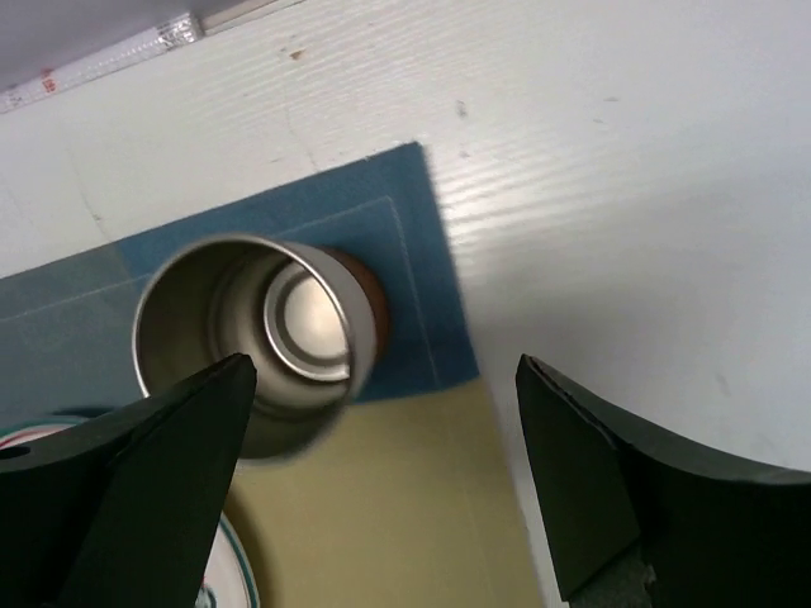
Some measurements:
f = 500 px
<question>How far across, left or right, is the plate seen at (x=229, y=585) from the jaws?</question>
<answer>Roughly 9.0 centimetres left.</answer>
<question>What's the camera depth reading for the plate?</question>
<answer>I'd say 27.0 centimetres.</answer>
